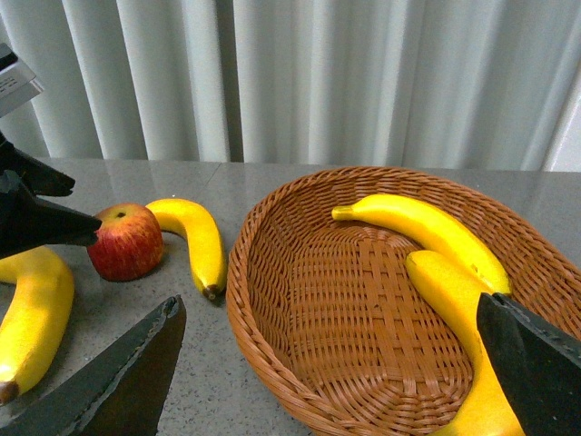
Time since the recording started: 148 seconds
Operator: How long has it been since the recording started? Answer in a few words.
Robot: 148 seconds
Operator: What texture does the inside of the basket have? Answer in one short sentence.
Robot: The inside of the basket has a woven texture.
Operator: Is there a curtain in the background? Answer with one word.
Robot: Yes
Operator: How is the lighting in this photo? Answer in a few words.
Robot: Bright and fairly even
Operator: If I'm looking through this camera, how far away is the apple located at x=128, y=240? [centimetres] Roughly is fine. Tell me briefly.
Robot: The depth at the apple located at x=128, y=240 is 33 cm.
